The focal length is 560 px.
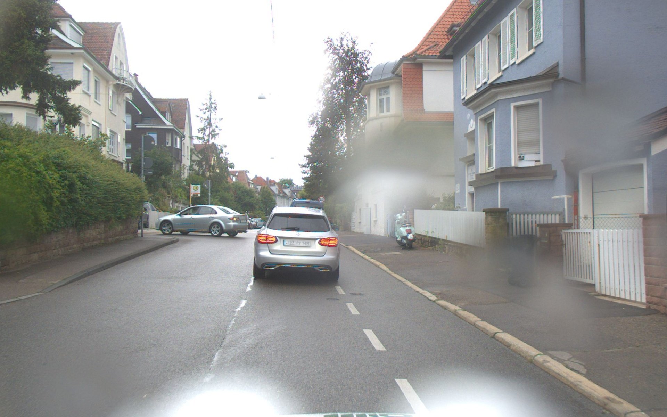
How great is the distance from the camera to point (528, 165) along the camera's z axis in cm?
1524

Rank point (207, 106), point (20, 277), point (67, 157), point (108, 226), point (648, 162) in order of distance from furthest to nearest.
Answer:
1. point (207, 106)
2. point (108, 226)
3. point (67, 157)
4. point (648, 162)
5. point (20, 277)

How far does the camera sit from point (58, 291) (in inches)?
379

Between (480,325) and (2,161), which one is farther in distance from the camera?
(2,161)

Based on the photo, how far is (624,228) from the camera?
28.5ft

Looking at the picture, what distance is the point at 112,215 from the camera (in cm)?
1746

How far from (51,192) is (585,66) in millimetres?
12849

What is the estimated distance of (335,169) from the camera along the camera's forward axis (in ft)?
136

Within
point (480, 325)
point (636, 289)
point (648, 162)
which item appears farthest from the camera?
point (648, 162)

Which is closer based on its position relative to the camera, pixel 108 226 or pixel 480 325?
pixel 480 325

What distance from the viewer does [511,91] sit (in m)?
15.4

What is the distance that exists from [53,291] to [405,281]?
21.9 ft

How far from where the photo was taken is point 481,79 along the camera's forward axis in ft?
65.3

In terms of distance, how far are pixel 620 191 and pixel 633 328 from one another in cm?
696

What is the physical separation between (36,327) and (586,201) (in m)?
12.0

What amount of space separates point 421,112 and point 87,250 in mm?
18386

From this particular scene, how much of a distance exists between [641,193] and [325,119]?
98.6 ft

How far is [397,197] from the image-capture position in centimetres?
2730

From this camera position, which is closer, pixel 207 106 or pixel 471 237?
pixel 471 237

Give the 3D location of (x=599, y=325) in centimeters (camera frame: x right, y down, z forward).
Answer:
(316, 140, 682)

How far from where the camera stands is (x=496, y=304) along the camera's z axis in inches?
340

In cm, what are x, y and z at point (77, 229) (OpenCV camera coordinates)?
(-702, 63, 1506)

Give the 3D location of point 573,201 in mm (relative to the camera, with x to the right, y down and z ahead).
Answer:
(5770, -94, 13826)
